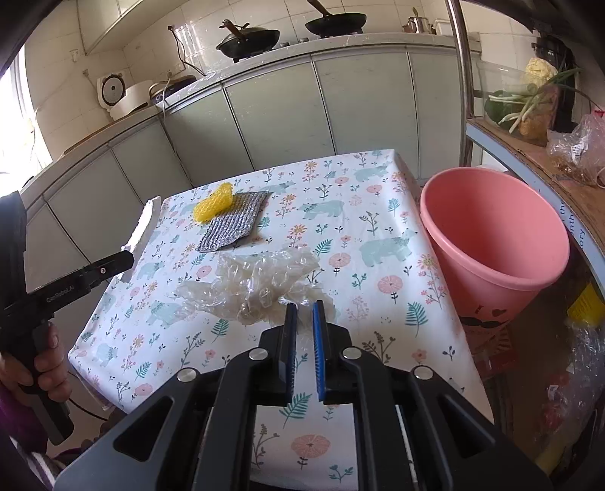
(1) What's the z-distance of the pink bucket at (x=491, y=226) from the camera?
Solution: Maybe 30.4 cm.
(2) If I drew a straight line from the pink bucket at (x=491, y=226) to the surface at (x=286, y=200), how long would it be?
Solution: Looks like 35.6 cm.
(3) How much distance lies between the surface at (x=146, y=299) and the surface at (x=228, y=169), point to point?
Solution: Somewhere around 94.7 cm.
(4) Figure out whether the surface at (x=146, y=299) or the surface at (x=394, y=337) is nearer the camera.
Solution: Closer: the surface at (x=394, y=337)
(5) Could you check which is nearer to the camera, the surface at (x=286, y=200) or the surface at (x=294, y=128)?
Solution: The surface at (x=286, y=200) is closer.
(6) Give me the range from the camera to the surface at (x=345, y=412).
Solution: Estimated at 13.0 cm.
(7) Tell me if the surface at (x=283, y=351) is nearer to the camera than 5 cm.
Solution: No.
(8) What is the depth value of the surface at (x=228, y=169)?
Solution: Close to 107.8 cm.
